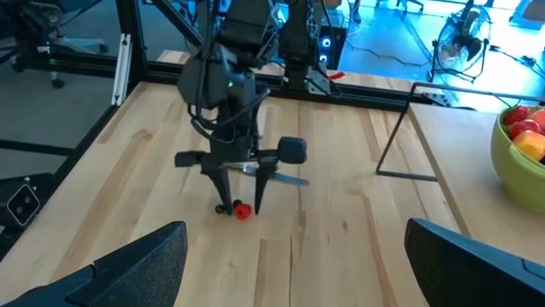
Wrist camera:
**The red berry near 518,115 is on the left or the right of the end effector?**
right

**sideways move needed to align with the green handle near 530,164?**
224 mm to the right

**How far forward must the end effector still travel before its fingertips draw level with the green handle near 530,164?**
190 mm

**How far ahead, along the approach direction, is the red berry near 518,115 from the gripper fingers?**
269 mm

